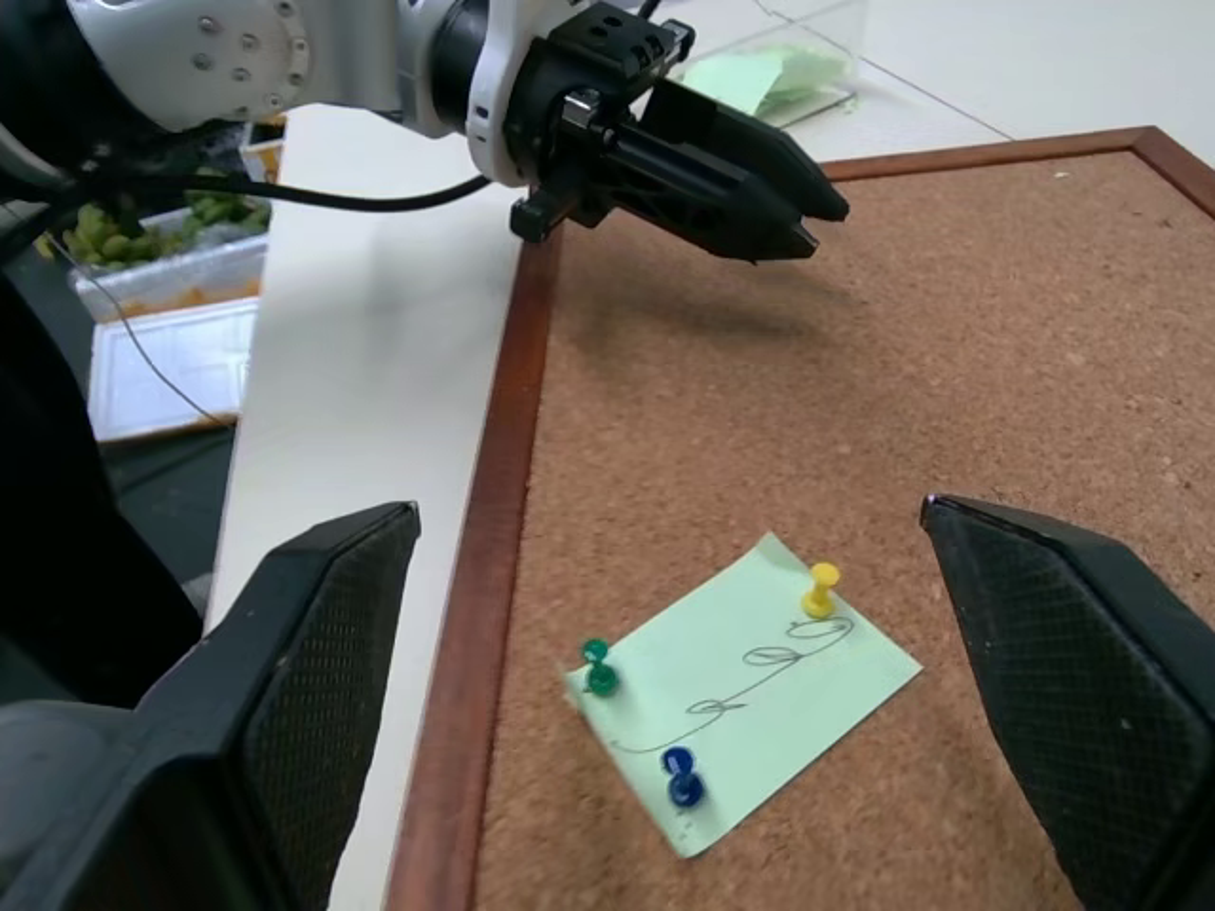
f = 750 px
teleop here, will the green note fit between the pads at 0.1m open? Answer: Yes.
Depth estimate for the green note, please. Answer: 0.169m.
